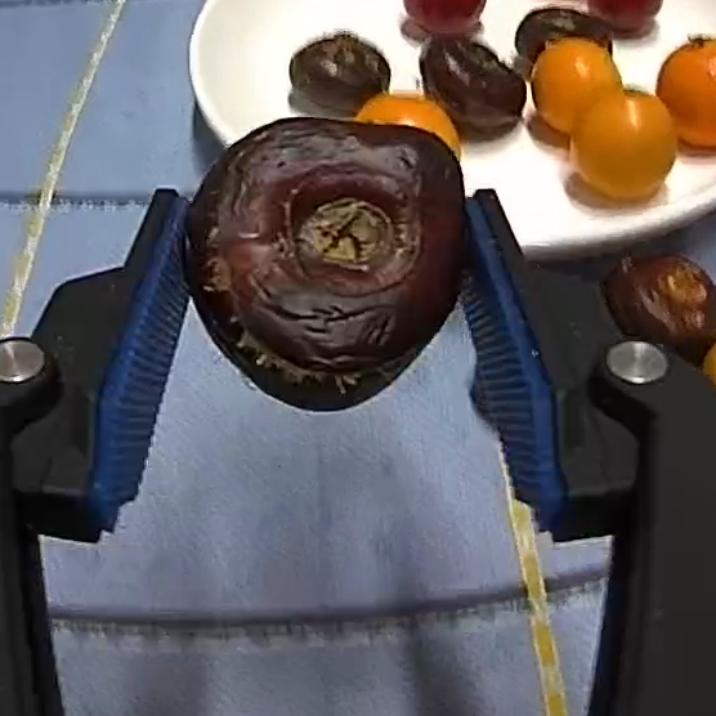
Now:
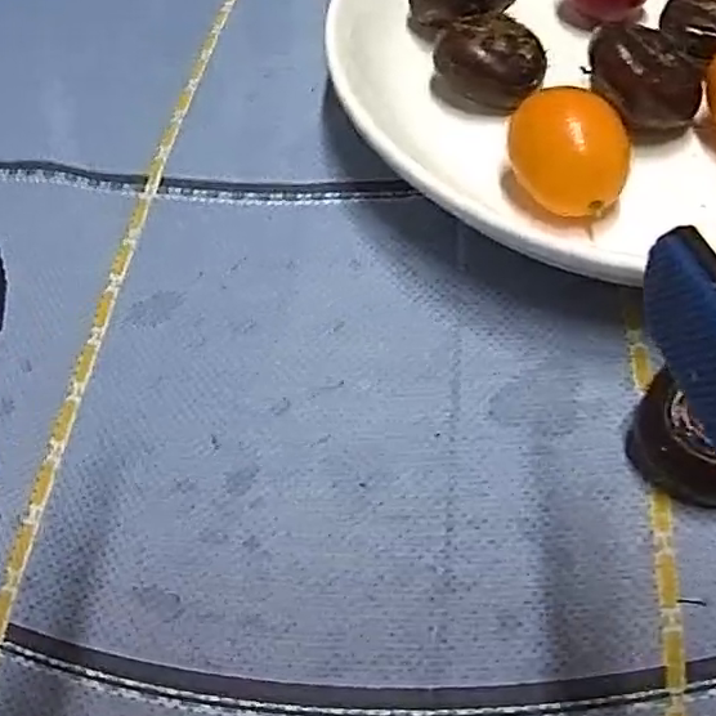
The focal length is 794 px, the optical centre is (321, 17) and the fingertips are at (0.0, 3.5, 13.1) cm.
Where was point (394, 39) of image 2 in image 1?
[255, 59]
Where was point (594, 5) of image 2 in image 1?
[431, 21]
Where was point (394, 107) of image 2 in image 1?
[254, 118]
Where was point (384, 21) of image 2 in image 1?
[245, 43]
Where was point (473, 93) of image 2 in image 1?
[327, 102]
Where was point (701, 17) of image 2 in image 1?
[551, 27]
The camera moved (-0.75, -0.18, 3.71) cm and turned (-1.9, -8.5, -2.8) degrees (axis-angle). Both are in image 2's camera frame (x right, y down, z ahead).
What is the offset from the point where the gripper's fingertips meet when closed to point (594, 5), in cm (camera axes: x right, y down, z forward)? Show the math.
Same point in image 1: (431, 21)
Lens distortion: too large to triangulate
Estimated depth ≈ 30.0 cm
Right of the camera ≈ 10.8 cm
Down from the camera ≈ -0.4 cm
Offset = (right, down, depth) - fingertips = (10.8, -0.4, 30.0) - (0.0, 3.5, 13.1) = (10.8, -3.9, 16.9) cm
If I closed now, would that point be between the fingertips? no
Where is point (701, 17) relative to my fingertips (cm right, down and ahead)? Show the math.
Same point in image 1: (551, 27)
Lens distortion: too large to triangulate
Estimated depth ≈ 26.9 cm
Right of the camera ≈ 14.0 cm
Down from the camera ≈ 0.0 cm
Offset = (right, down, depth) - fingertips = (14.0, 0.0, 26.9) - (0.0, 3.5, 13.1) = (14.0, -3.5, 13.8) cm
If I closed now, would that point be between the fingertips? no
